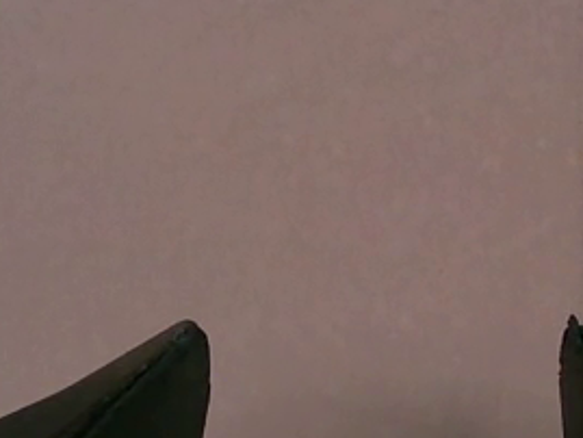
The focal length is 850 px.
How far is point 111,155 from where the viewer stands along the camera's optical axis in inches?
11.83

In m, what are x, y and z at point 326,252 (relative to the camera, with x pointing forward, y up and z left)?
(0.281, -0.011, -0.012)

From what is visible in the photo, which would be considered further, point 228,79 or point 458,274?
point 228,79

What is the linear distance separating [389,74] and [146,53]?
84mm

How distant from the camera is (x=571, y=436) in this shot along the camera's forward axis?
0.445 feet

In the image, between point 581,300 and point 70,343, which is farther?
point 70,343

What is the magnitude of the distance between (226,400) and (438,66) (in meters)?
0.13

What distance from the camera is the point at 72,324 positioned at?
11.64 inches

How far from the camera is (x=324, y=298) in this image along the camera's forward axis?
279mm

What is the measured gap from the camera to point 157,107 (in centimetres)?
29.9

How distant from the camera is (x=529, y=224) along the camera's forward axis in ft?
0.88

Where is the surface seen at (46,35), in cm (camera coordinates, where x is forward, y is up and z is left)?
(31.1, 6.3, 8.3)

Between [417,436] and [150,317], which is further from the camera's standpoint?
[150,317]

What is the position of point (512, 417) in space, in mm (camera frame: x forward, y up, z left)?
(262, -63, -70)

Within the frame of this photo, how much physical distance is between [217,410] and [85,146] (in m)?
0.10

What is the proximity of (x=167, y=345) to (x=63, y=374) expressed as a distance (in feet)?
0.57

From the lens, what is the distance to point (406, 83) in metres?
0.28

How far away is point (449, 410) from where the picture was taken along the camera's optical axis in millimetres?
266

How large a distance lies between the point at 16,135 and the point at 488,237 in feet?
0.54

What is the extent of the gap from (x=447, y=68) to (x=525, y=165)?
4.2 cm

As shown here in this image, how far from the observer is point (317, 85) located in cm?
28.9
